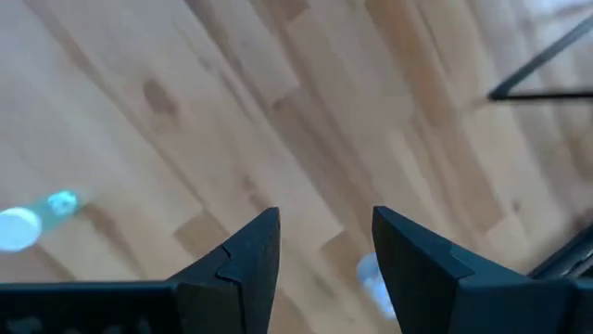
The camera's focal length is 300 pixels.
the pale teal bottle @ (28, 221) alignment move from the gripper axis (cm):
left by 19.2 / down by 4.6
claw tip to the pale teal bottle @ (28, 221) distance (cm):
21.1
